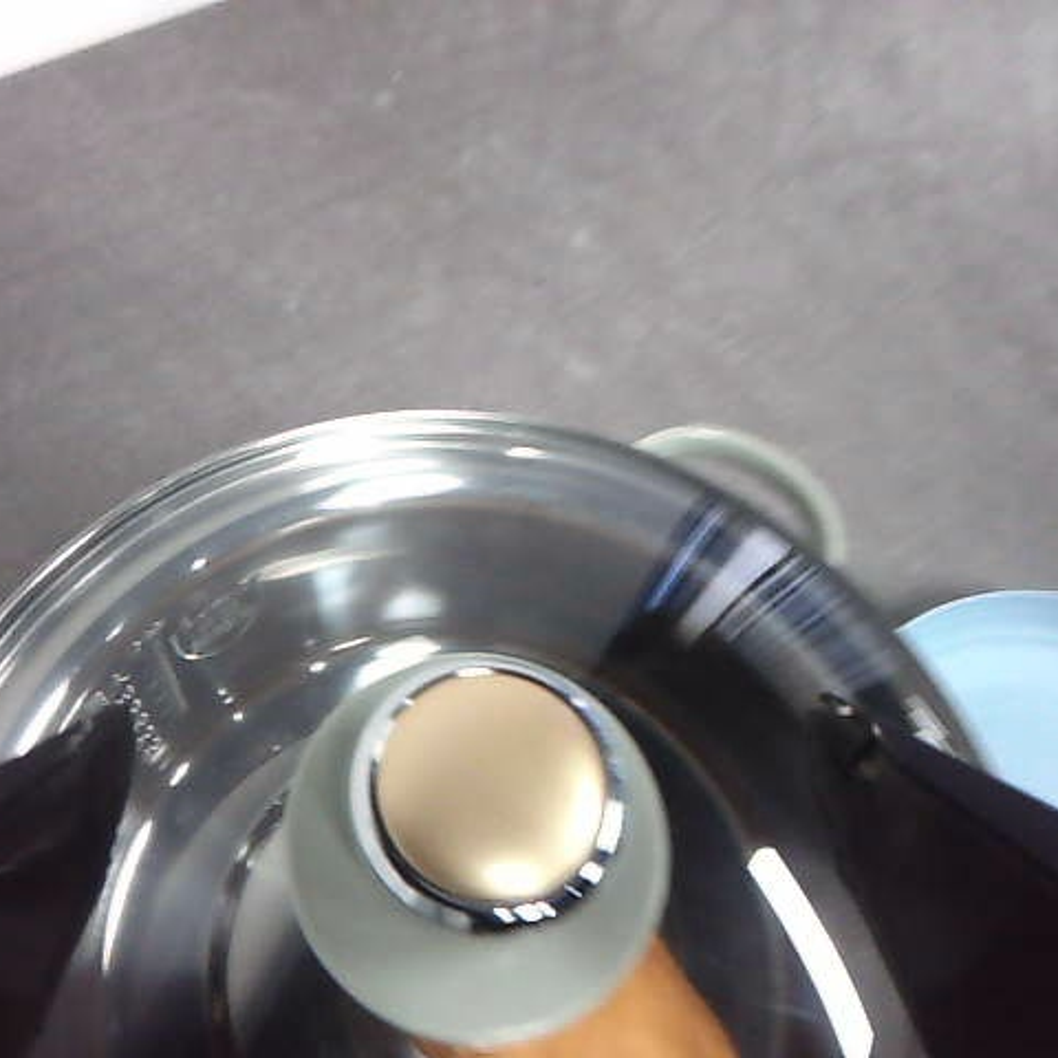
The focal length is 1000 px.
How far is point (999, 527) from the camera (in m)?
0.44
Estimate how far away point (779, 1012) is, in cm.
25.9
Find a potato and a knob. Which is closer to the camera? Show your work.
Potato: at (635, 1026), depth: about 23.8 cm
Knob: at (492, 847), depth: about 16.4 cm
Comparison: 16.4 < 23.8
Closer to the camera: knob
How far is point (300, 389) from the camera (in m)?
0.46
